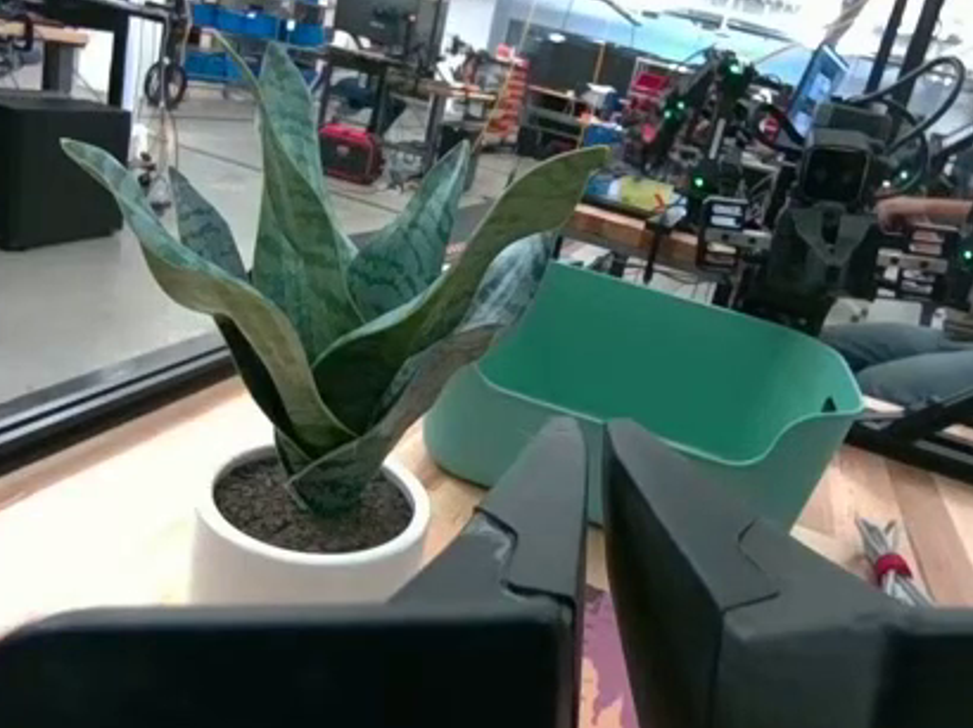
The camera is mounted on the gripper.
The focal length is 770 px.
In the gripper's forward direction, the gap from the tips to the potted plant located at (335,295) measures 7.1in.
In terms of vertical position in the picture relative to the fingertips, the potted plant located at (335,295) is further up.
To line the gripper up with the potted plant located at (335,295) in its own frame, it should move 3.5in to the left and 1.3in down.
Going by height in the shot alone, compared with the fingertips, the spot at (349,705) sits lower.
